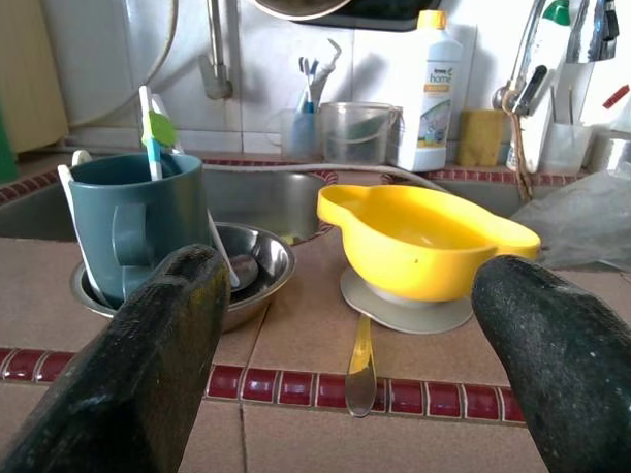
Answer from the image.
sensor-to-pale saucer near (400, 306) distance: 27 centimeters
the spoon near (361, 368) range from camera: 23 centimeters
measured depth of the point at (485, 321): 9 centimeters
